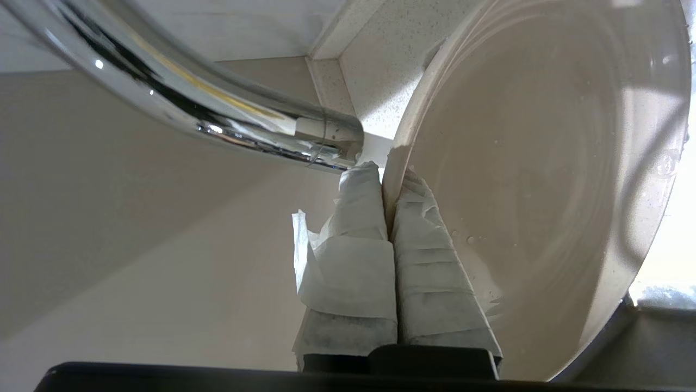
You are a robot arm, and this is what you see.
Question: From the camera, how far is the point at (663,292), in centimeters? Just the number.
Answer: 40.9

